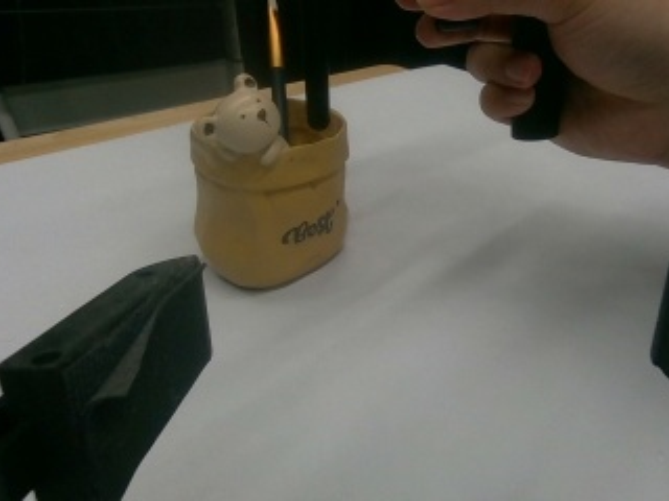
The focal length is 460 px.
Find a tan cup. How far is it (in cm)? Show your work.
Position in the image: (272, 209)
Edges: (197, 198), (343, 190)
Size in pixels = √((343 - 197)² + (198 - 190)²) = 146 px
True size ≈ 7.3 cm
Distance from the camera = focal length × true size / size in pixels = 460 × 7.3 / 146 = 23.0 cm
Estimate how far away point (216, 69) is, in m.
1.73
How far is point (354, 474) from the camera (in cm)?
16.6
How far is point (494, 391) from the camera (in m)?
0.20
